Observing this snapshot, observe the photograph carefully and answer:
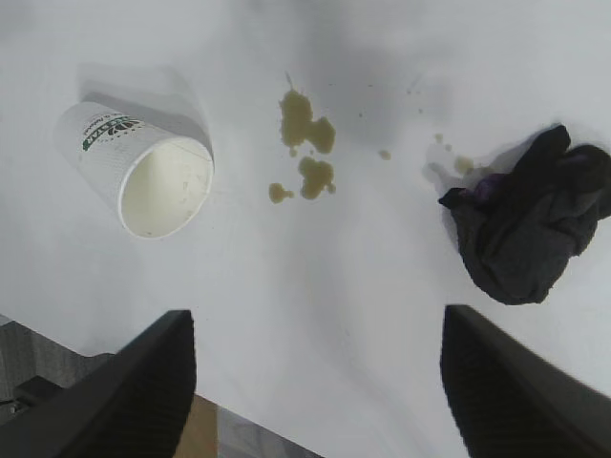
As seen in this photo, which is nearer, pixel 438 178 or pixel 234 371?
pixel 438 178

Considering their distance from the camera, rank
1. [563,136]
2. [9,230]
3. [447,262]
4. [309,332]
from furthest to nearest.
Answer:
[9,230] > [309,332] > [447,262] > [563,136]

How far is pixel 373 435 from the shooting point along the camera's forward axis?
14.99 inches

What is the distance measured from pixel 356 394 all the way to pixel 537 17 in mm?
284

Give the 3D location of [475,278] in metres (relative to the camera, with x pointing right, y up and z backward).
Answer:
(0.094, -0.034, -0.277)

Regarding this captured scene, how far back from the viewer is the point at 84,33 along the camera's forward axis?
42.2 cm

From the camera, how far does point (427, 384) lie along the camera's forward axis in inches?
13.86

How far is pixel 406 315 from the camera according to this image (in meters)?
0.35

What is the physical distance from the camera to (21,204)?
0.51 meters

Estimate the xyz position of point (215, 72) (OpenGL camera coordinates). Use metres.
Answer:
(-0.071, 0.111, -0.373)

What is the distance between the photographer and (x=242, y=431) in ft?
1.45

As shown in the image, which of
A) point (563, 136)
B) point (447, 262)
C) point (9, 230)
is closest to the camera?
point (563, 136)

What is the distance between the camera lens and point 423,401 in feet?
1.17

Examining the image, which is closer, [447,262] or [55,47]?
[447,262]

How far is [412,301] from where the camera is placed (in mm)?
343

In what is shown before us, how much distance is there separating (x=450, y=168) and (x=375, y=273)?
9.2cm

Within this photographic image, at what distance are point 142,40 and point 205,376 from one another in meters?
0.29

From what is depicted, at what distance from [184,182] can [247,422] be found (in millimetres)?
218

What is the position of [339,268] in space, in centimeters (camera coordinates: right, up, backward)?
(2.3, -3.7, -36.3)

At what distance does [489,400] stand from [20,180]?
1.740 ft

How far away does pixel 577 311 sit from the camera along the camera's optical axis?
0.977 feet

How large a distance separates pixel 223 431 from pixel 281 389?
84 millimetres

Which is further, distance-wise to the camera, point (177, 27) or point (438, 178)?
point (177, 27)
